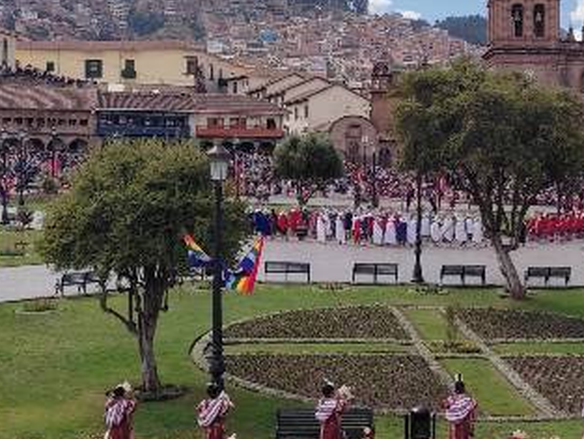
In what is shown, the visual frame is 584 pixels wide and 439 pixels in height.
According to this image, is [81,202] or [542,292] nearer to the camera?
[81,202]

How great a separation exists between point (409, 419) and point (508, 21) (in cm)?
6614

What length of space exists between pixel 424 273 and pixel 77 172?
16763 millimetres

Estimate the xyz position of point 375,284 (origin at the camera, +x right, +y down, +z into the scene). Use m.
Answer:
(2.54, 1.95, 28.72)

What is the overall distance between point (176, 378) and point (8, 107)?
65.9 meters

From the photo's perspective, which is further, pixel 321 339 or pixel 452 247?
pixel 452 247

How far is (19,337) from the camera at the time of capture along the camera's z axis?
21.6m

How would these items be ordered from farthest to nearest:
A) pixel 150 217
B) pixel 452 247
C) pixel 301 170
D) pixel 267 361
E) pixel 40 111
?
pixel 40 111 > pixel 301 170 > pixel 452 247 > pixel 267 361 > pixel 150 217

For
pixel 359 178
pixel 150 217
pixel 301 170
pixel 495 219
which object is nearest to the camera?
pixel 150 217

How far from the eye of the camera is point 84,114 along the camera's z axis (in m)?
81.6

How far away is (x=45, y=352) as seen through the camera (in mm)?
20188

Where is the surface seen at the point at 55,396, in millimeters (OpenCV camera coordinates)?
(-3948, 2958, 16917)

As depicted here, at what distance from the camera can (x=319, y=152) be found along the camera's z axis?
54968 mm

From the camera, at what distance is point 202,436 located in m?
14.8

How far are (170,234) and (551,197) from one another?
4704cm

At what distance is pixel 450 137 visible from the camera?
24489mm

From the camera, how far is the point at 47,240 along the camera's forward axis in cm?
1674

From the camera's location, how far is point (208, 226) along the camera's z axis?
1638 centimetres

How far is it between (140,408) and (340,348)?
5.23 metres

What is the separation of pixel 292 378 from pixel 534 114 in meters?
10.6

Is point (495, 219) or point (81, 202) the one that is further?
point (495, 219)

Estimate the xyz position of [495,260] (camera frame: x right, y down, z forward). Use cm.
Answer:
(760, 155, 3523)

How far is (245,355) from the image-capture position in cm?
1971
